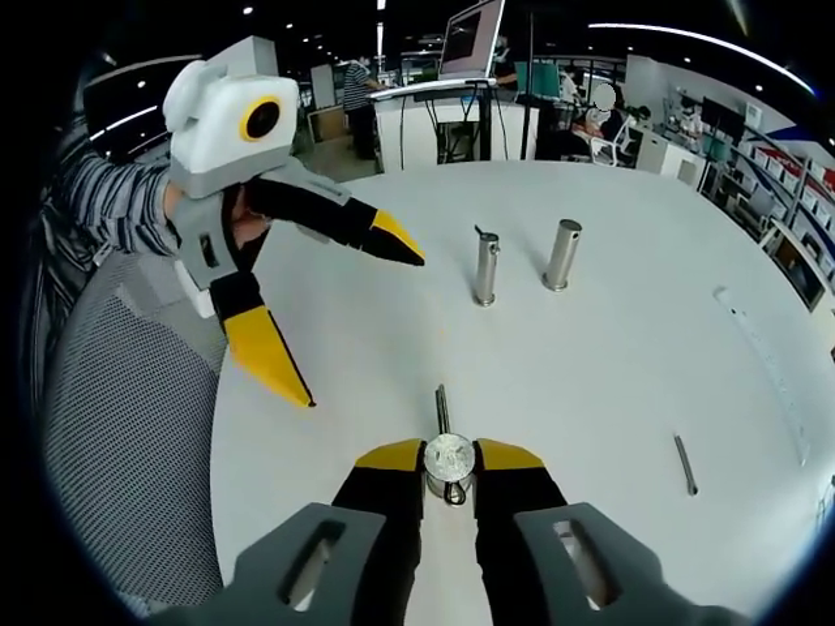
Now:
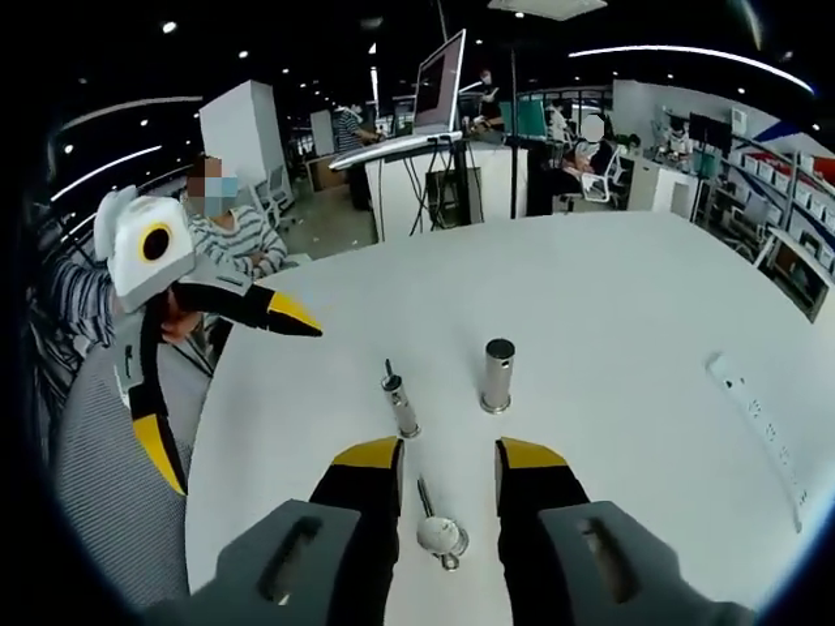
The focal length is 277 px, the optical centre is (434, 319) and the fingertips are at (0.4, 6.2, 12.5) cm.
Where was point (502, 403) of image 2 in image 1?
[561, 283]
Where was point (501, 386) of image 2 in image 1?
[566, 262]
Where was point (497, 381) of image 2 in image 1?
[563, 256]
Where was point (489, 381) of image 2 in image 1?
[554, 258]
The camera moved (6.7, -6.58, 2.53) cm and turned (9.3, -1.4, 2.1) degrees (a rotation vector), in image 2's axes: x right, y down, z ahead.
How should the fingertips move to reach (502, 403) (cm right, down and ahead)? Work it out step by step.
Same point in image 1: (561, 283)
Lens distortion: too large to triangulate
Depth by eye ~ 20.5 cm
Right of the camera ~ 5.3 cm
Down from the camera ~ 6.6 cm
From the fingertips = (right, down, depth) - fingertips = (5.3, 6.6, 20.5) - (0.4, 6.2, 12.5) = (4.9, 0.4, 8.0) cm
Between the fingers? no
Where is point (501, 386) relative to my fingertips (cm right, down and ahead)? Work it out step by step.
Same point in image 1: (566, 262)
Lens distortion: too large to triangulate
Depth by eye ~ 19.0 cm
Right of the camera ~ 4.8 cm
Down from the camera ~ 4.8 cm
From the fingertips = (right, down, depth) - fingertips = (4.8, 4.8, 19.0) - (0.4, 6.2, 12.5) = (4.4, -1.4, 6.5) cm
Between the fingers? no
